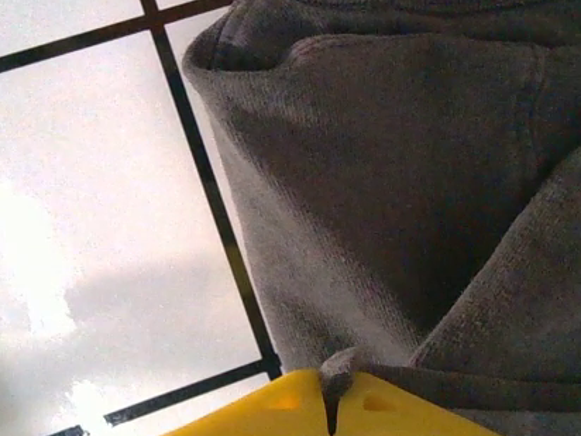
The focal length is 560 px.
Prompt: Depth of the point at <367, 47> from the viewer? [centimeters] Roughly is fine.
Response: 14 centimeters

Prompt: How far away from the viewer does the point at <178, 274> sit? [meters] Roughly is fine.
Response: 0.16 meters

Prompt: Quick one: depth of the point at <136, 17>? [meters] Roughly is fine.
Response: 0.15 meters

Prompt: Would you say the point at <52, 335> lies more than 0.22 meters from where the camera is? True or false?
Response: false

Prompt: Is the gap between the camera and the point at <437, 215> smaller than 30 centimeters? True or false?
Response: true

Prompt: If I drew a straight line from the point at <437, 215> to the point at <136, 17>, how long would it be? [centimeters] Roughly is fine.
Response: 10 centimeters

